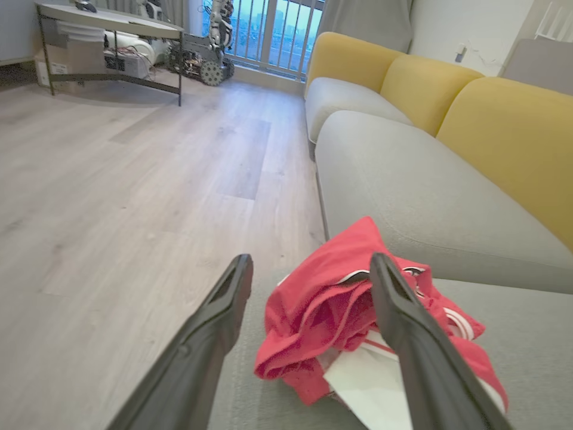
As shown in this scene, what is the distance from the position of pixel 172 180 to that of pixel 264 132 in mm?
910

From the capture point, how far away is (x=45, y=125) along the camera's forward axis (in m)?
1.481

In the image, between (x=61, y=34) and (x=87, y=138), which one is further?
(x=61, y=34)

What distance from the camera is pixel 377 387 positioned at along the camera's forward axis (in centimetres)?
23.5

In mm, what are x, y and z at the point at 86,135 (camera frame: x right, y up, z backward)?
(-946, 376, -1472)

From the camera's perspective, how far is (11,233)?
2.871 feet

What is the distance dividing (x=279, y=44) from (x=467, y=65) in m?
2.203

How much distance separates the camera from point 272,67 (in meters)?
3.467

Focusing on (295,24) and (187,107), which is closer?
(187,107)

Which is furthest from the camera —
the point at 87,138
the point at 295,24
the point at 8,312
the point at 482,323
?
the point at 295,24

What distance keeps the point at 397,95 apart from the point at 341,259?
214.4cm

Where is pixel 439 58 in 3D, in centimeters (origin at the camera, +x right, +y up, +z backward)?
(117.1, 119.9, -217.9)

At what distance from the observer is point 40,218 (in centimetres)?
94.7

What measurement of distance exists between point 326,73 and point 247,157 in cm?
140.9

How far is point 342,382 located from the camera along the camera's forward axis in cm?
23.7

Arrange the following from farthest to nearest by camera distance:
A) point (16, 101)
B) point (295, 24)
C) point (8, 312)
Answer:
point (295, 24), point (16, 101), point (8, 312)

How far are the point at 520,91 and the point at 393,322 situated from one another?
133.7 centimetres

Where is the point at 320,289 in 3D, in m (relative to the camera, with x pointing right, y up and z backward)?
(0.030, -0.064, -0.252)

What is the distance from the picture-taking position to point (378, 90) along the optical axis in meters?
2.499

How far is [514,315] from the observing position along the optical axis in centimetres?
41.4

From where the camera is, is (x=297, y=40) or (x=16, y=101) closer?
(x=16, y=101)

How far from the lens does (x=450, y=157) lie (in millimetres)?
1070

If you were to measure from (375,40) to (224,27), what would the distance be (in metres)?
1.464
